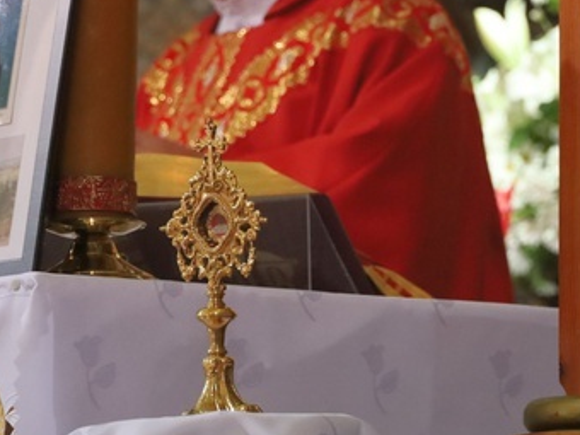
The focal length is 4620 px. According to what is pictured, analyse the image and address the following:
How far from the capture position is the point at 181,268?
13.7ft

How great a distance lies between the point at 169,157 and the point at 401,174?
6.38ft

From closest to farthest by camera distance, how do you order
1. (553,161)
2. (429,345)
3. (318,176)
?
1. (429,345)
2. (318,176)
3. (553,161)

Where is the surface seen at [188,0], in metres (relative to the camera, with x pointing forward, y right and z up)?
(11.47, -0.25, 0.54)

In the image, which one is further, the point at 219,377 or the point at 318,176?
the point at 318,176

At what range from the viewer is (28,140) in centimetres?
434

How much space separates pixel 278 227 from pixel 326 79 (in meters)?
3.10

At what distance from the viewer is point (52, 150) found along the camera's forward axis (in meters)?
4.28

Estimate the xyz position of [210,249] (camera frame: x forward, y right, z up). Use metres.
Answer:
(4.12, -0.07, -0.03)

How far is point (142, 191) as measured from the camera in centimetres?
512

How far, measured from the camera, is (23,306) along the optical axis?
155 inches

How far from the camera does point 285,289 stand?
15.0ft

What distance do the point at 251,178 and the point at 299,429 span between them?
1.23 metres

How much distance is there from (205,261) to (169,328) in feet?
0.36

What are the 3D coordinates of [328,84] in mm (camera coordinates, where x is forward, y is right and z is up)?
(7960, 66, 229)

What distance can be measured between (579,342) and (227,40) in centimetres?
441

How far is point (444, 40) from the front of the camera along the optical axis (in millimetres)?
7878

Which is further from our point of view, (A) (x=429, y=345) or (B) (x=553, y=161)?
(B) (x=553, y=161)

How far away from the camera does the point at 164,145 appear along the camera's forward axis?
582cm

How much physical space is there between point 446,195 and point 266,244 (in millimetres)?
2396

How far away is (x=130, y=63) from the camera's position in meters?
4.43

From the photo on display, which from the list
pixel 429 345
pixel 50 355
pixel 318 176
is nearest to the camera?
pixel 50 355

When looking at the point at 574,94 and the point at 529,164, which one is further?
the point at 529,164
